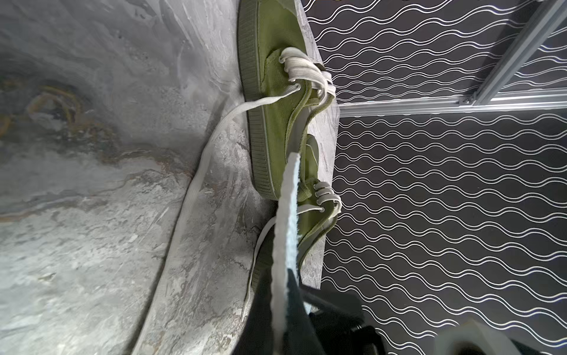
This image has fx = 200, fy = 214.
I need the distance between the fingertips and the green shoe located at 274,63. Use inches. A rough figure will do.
8in
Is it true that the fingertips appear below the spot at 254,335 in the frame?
no
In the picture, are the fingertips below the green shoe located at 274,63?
yes
